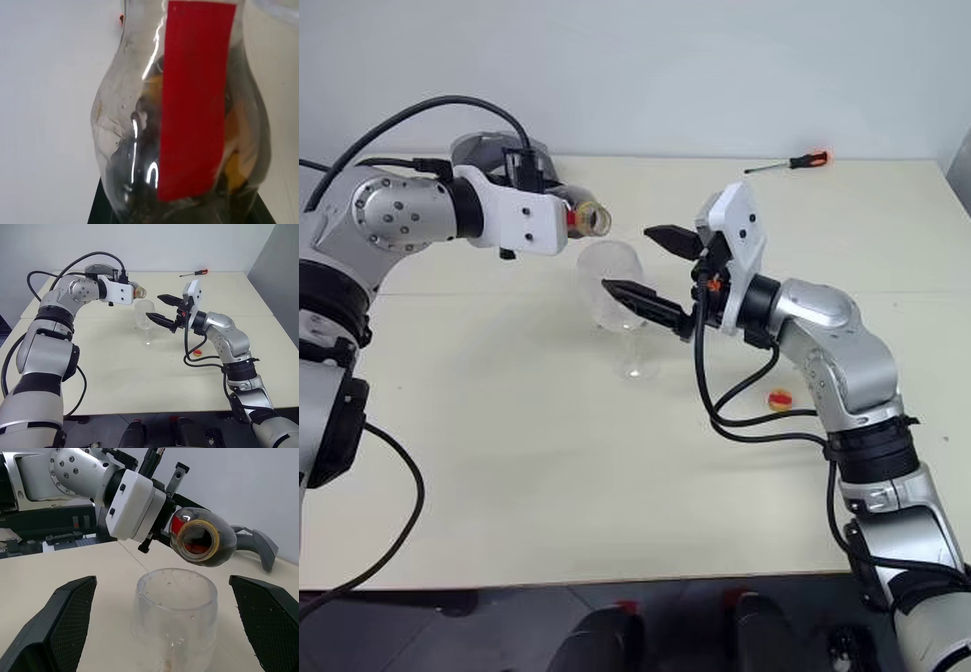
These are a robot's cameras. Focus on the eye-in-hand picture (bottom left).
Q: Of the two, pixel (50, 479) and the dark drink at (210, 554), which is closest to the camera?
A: The dark drink at (210, 554)
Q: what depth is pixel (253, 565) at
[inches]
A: 22.0 inches
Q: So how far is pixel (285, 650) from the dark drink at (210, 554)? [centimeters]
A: 8.7 centimeters
